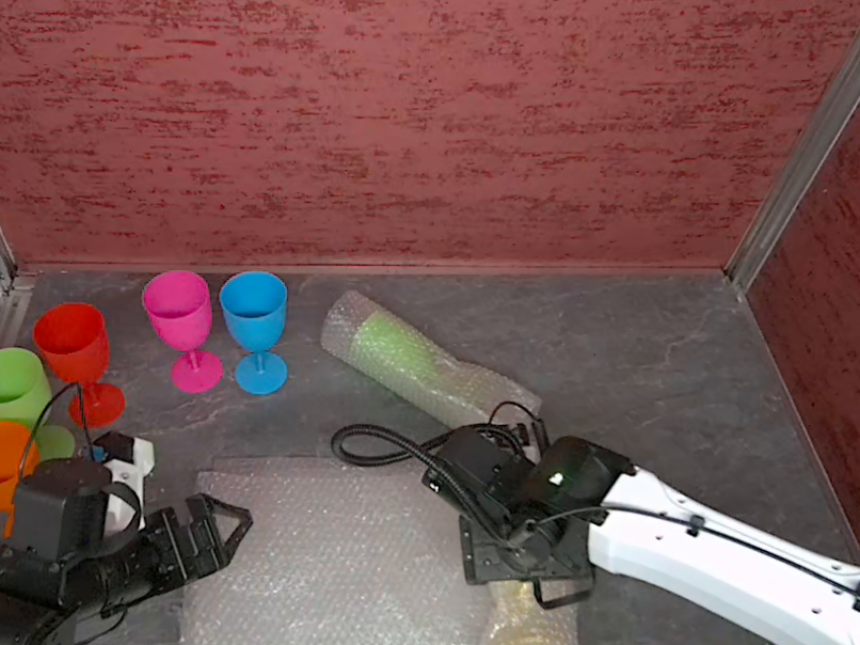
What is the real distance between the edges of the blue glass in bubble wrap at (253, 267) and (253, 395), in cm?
19.6
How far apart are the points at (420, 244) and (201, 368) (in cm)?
39.8
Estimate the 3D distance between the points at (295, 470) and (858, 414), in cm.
73.2
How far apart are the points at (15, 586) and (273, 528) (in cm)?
41.0
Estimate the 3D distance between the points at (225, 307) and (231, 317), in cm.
1.6
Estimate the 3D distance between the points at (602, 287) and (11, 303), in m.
0.935
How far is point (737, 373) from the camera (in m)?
1.120
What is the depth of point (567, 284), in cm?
123.4
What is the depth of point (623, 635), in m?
0.873
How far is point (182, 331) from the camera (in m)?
0.974
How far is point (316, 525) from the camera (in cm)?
93.0
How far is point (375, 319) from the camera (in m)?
1.060
